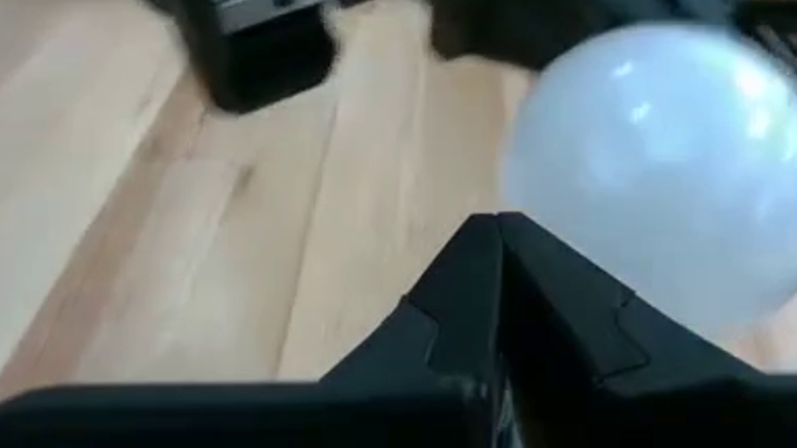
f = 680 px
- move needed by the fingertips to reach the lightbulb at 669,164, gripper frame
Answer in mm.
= 27 right; 9 up; 12 forward
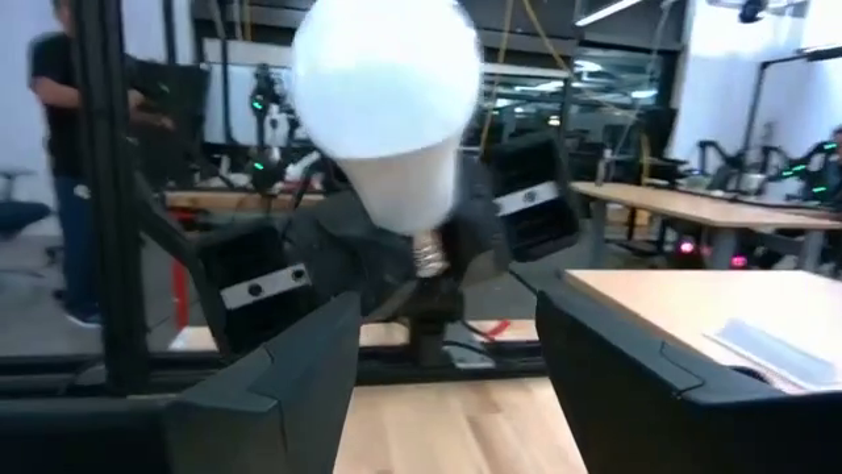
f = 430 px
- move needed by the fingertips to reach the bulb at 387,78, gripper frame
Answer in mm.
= 19 left; 54 up; 30 forward
